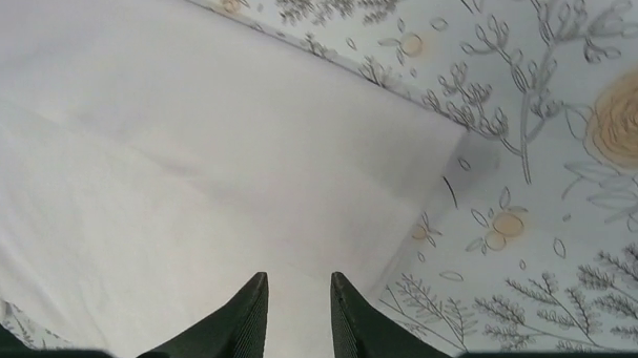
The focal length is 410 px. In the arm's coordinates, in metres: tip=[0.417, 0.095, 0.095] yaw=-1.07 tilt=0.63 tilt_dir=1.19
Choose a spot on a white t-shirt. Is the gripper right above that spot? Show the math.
White t-shirt: at (177, 159)
Spot straight below the gripper: (366, 206)
Offset right in the image ≈ -0.125 m
Offset up in the image ≈ 0.014 m
Image right, in the arm's axes = (cos(yaw), sin(yaw)) = (cos(-1.07), sin(-1.07)) = (0.480, -0.877)
Image up, in the arm's axes = (-sin(yaw), cos(yaw)) = (0.877, 0.480)
Move = offset right · image right + offset up · image up = -0.125 · (0.480, -0.877) + 0.014 · (0.877, 0.480) = (-0.048, 0.116) m
Goal = tip + move = (0.417, 0.095) + (-0.048, 0.116) = (0.369, 0.211) m
Length of the move = √((-0.048)² + 0.116²) = 0.126 m
Lined up (within 0.02 m)? 0.126 ≥ 0.02, so no
